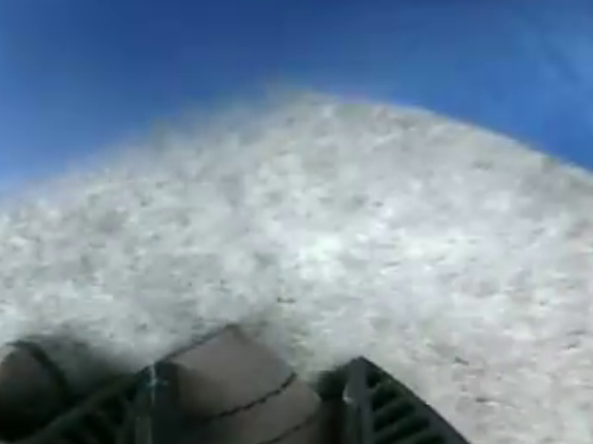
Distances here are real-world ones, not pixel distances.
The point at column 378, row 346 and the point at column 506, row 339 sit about 1.8 cm from each other.
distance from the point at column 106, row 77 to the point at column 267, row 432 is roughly 5.8 cm
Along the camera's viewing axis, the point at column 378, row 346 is 12.4 cm out.
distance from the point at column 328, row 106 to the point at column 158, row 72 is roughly 2.2 cm
